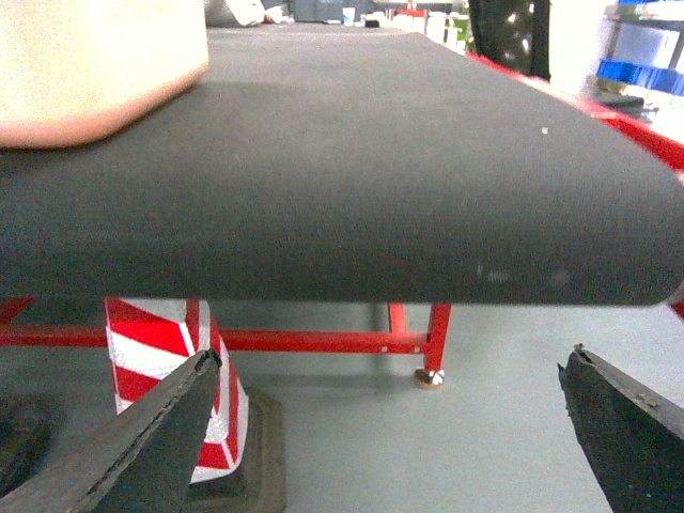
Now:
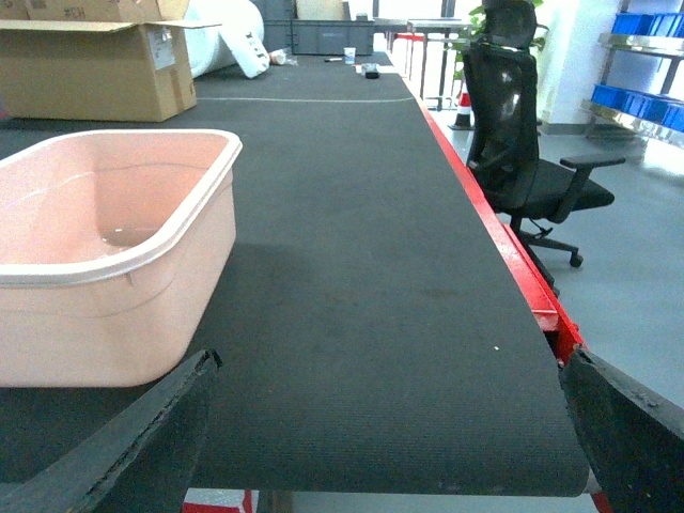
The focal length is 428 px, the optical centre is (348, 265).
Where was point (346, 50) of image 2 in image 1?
[345, 10]
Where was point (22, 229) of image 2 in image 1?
out of view
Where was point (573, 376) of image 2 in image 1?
on the gripper
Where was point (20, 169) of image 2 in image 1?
out of view
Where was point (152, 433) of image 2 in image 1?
on the gripper
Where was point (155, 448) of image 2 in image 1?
on the gripper
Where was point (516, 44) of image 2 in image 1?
out of view
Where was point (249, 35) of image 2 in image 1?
out of view
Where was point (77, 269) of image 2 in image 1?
out of view
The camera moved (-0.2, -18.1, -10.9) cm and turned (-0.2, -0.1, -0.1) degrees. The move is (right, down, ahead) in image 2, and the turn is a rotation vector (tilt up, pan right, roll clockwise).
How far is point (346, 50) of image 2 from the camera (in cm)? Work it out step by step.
In image 1: (345, 10)
Lens distortion: small
Corrected for the turn = (345, 10) rotated by (0.2, 0.1, 0.1) degrees = (346, 8)
Disparity in y = 8 - 50 = -42 px
Pixels from centre = 8 - 265 = -257 px
Depth = (focal length * move down - pixels from centre * move ahead) / disparity = (428 * (-18.1) - (-257) * (-10.9)) / (-42) = (-7746.8 - 2801.3) / (-42) = -10548.1 / (-42) = 251.1 cm
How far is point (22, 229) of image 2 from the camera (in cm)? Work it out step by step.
In image 1: out of view, so can't triangulate
Depth by eye ~ 45.5 cm
